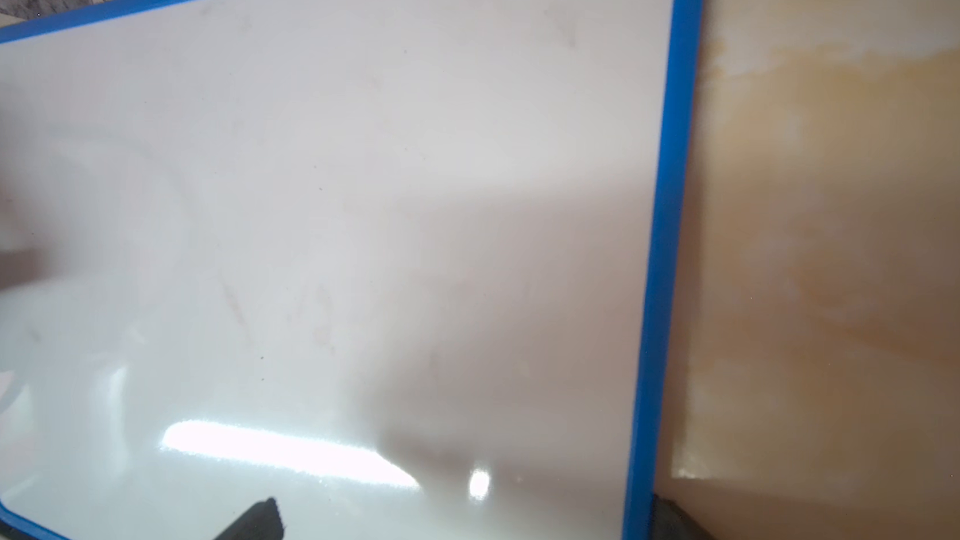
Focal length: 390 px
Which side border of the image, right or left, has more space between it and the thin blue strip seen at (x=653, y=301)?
left

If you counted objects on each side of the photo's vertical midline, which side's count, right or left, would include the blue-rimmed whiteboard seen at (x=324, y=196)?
left

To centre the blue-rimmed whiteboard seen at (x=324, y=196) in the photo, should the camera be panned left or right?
left

